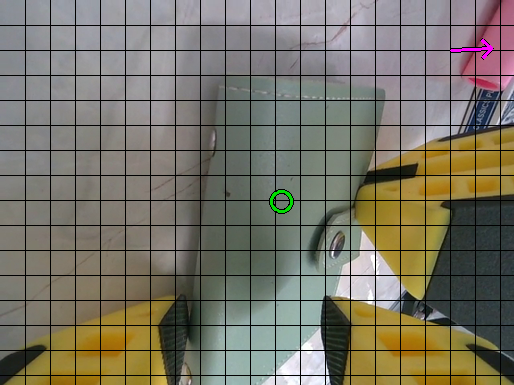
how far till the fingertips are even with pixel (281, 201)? 0.2 inches
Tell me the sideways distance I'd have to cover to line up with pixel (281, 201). 0.3 inches right
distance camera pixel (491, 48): 6.3 inches
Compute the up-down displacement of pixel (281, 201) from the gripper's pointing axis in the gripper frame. 1.4 inches up
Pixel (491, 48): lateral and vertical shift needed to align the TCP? 4.8 inches right; 2.7 inches up
